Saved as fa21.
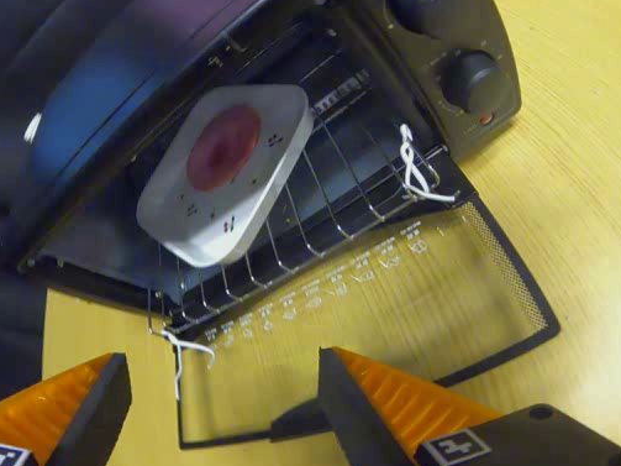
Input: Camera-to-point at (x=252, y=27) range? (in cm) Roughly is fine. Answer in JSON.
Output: {"estimate_cm": 14}
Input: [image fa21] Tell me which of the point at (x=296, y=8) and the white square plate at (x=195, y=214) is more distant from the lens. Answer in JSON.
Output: {"estimate": "white square plate at (x=195, y=214)"}
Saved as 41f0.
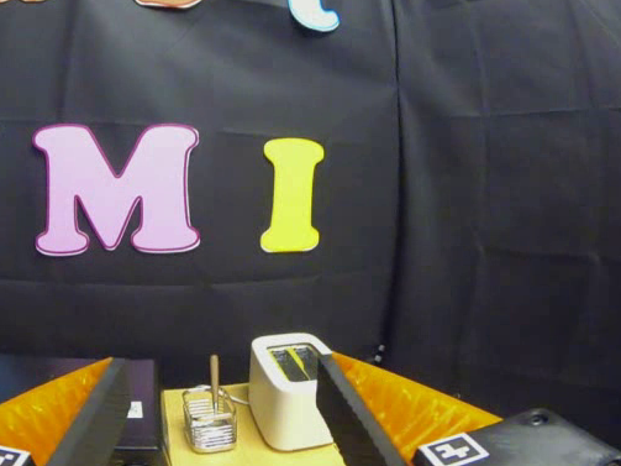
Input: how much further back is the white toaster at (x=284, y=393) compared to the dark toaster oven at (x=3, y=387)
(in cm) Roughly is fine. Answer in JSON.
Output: {"estimate_cm": 21}
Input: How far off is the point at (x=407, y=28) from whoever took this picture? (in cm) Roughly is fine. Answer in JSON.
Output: {"estimate_cm": 114}
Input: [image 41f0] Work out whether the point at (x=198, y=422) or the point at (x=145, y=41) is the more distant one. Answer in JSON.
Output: {"estimate": "point at (x=145, y=41)"}
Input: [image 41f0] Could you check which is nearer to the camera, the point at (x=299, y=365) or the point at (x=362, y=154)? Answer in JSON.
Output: {"estimate": "point at (x=299, y=365)"}
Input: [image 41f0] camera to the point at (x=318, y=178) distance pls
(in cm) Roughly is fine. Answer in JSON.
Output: {"estimate_cm": 108}
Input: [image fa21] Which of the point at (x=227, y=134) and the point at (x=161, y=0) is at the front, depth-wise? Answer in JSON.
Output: {"estimate": "point at (x=161, y=0)"}
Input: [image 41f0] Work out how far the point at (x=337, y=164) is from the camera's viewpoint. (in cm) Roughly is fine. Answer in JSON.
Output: {"estimate_cm": 111}
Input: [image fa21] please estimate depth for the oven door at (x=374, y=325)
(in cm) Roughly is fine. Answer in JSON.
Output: {"estimate_cm": 26}
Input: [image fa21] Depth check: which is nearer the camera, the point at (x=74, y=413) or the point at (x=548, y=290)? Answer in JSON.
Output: {"estimate": "point at (x=74, y=413)"}
